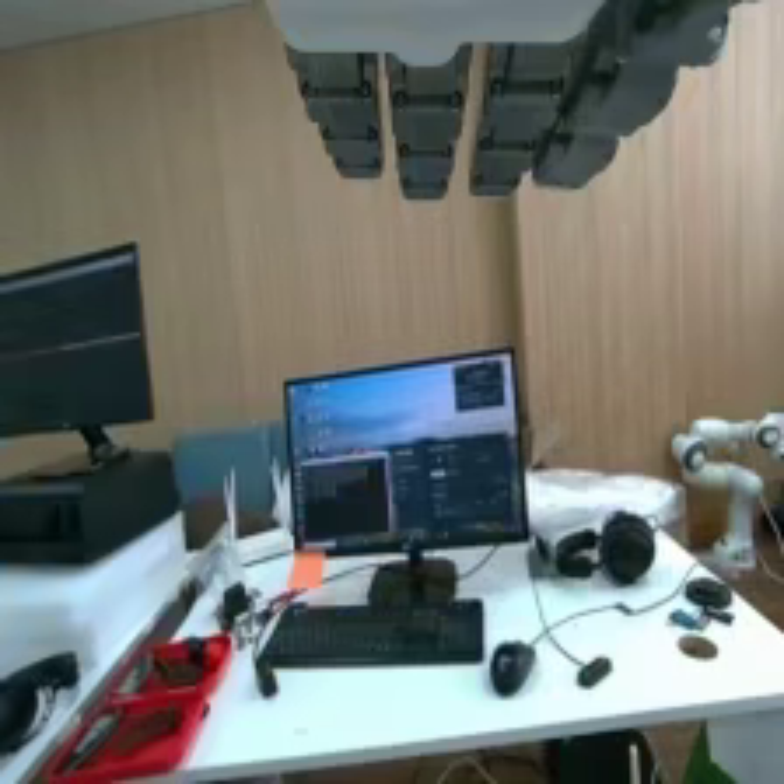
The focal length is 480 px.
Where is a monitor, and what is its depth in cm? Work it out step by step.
Location: (414, 460)
Opposite edges: (291, 484), (524, 466)
Span in the image = √((524 − 291)² + (484 − 466)²) = 234 px
True span ≈ 54.6 cm
Depth = focal length × true span ÷ span in the image = 480 × 54.6 ÷ 234 = 112.0 cm
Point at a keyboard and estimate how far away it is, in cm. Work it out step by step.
Location: (453, 631)
Opposite edges: (270, 637), (480, 631)
Span in the image = √((480 − 270)² + (637 − 631)²) = 210 px
True span ≈ 43.4 cm
Depth = focal length × true span ÷ span in the image = 480 × 43.4 ÷ 210 = 99.2 cm
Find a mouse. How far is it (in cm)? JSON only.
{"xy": [512, 663], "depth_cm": 80.7}
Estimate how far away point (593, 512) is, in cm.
112.6
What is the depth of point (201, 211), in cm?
282.9
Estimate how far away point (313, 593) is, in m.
1.172
